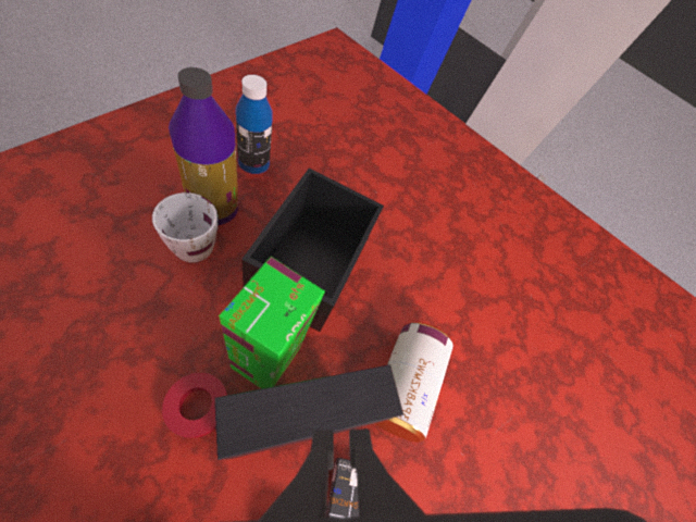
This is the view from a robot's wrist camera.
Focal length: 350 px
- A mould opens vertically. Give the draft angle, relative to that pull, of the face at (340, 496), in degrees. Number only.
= 90
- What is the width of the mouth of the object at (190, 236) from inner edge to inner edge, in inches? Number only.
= 2.6
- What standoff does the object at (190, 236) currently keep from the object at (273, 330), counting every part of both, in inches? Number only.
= 4.4
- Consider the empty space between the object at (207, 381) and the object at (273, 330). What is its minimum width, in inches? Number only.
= 0.7
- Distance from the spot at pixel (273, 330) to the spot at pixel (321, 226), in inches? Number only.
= 11.2
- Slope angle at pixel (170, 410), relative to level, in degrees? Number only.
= 0
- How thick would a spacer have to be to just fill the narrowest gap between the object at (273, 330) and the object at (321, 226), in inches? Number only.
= 1.0
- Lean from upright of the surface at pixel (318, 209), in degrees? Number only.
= 0
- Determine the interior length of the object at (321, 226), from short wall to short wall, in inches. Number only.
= 5.9
